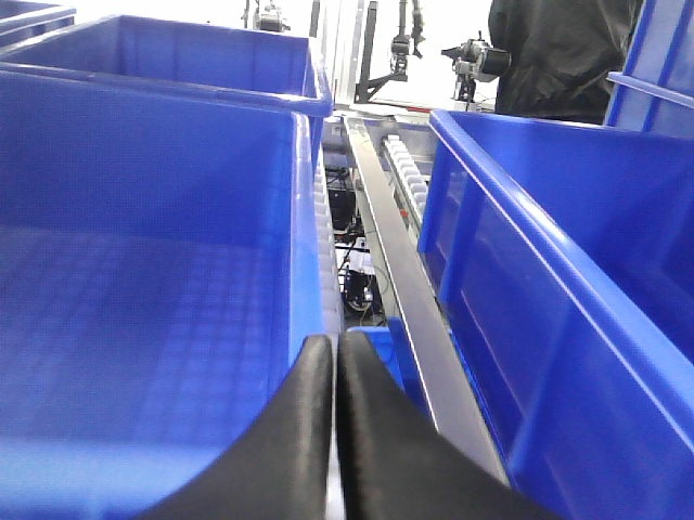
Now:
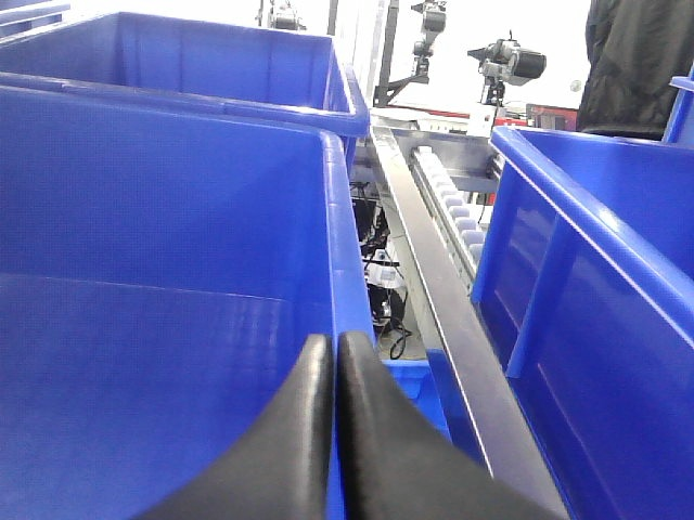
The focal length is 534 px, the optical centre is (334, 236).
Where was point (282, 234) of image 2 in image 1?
[262, 196]
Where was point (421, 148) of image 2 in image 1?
[390, 137]
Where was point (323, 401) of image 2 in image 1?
on the gripper
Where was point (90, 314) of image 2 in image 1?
[107, 259]
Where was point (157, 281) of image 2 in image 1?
[160, 235]
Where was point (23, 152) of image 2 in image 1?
[53, 128]
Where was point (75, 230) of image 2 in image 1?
[94, 192]
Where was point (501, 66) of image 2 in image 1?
[471, 64]
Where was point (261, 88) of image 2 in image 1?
[246, 82]
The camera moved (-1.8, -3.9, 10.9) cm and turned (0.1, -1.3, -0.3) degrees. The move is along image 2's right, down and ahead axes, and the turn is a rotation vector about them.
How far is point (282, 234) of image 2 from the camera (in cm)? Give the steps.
In image 1: (262, 196)
Lens distortion: small
Corrected for the turn = (262, 196) rotated by (-0.1, 1.3, 0.3) degrees = (275, 197)
Shift in y = 197 - 234 = -37 px
Pixels from centre = 197 - 236 = -39 px
Depth = (focal length * move down - pixels from centre * move ahead) / shift = (534 * (-3.9) - (-39) * 10.9) / (-37) = (-2082.6 - (-425.1)) / (-37) = -1657.5 / (-37) = 44.8 cm
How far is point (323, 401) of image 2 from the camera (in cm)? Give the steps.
In image 1: it moves with the camera, so can't triangulate
Depth by eye: about 9.1 cm
